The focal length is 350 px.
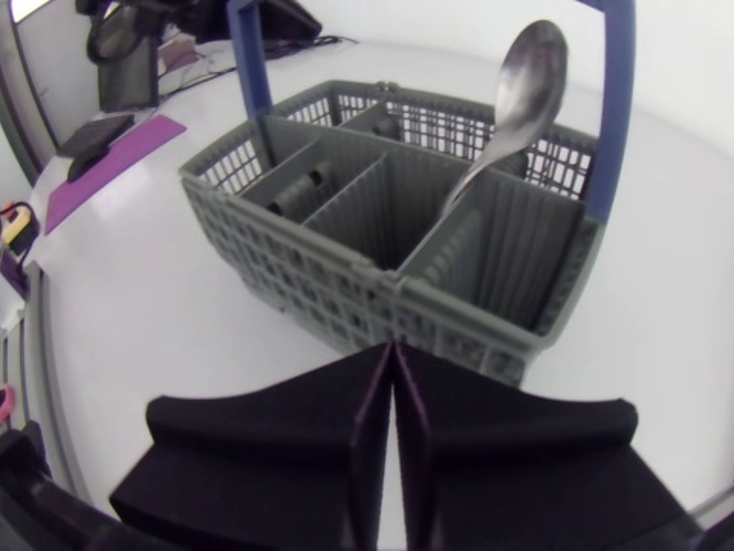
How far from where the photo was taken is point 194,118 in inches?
23.21

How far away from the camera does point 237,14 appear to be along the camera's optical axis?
0.17 meters

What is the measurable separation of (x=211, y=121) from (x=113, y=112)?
0.73 m

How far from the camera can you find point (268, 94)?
8.73 inches

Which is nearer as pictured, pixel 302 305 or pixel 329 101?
pixel 302 305

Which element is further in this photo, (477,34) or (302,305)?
(477,34)

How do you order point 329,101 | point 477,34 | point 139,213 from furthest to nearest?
point 477,34 > point 139,213 > point 329,101

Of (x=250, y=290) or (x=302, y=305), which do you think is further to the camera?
(x=250, y=290)

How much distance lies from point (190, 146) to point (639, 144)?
700mm

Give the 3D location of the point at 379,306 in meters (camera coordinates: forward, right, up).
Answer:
(0.127, 0.005, -0.011)

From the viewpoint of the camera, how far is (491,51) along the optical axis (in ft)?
1.94

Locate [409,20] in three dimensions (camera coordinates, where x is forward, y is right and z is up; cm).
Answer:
(67.4, 8.9, 61.5)

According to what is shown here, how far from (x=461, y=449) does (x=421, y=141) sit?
23.2 cm

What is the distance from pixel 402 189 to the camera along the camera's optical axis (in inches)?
7.58

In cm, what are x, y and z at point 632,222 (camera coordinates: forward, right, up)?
(26.7, 26.0, 4.9)

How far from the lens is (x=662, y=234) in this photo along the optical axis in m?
0.25

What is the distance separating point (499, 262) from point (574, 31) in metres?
0.59

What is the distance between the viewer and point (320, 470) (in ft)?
0.14

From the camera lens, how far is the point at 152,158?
1.649 feet

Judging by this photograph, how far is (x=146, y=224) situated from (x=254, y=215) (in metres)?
0.31

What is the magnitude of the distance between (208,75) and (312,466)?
44.42 inches

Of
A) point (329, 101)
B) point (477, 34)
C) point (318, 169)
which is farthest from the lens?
point (477, 34)

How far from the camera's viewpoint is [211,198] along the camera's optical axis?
0.18 meters
